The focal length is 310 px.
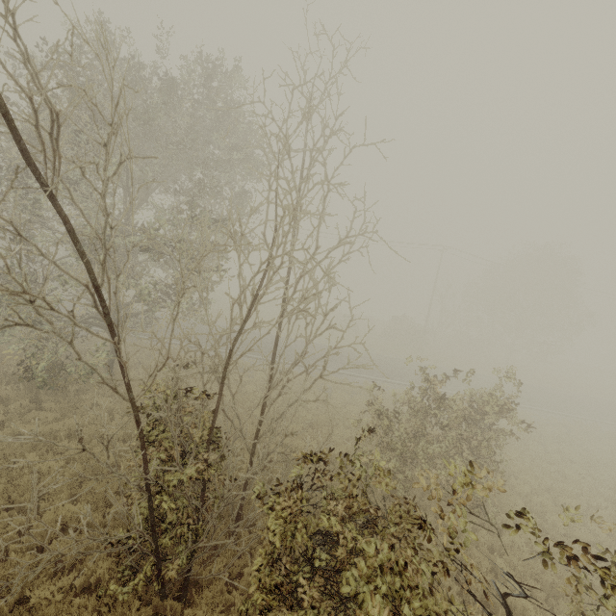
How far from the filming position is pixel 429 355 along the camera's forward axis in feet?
110

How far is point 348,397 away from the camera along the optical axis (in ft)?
57.2

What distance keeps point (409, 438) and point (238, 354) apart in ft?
44.4

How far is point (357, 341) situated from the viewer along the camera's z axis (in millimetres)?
31719

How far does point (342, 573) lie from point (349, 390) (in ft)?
48.0

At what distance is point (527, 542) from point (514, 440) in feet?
27.9

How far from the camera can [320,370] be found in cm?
2152

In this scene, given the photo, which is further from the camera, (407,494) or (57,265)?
(407,494)

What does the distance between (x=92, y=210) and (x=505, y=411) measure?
15.3 meters

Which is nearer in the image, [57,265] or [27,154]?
[27,154]

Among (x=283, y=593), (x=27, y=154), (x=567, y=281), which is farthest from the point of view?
(x=567, y=281)

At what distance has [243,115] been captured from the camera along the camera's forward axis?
1258 centimetres

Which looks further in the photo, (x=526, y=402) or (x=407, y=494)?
(x=526, y=402)

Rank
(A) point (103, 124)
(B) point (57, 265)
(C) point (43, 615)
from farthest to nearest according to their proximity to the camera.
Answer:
(A) point (103, 124), (C) point (43, 615), (B) point (57, 265)

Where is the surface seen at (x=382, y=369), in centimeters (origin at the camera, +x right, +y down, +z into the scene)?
(586, 480, 2419)

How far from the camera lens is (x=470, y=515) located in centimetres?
998

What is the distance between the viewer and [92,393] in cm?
1239

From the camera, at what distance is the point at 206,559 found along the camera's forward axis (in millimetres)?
7180

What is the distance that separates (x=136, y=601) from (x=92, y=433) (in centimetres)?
606

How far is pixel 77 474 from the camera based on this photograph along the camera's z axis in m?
8.67
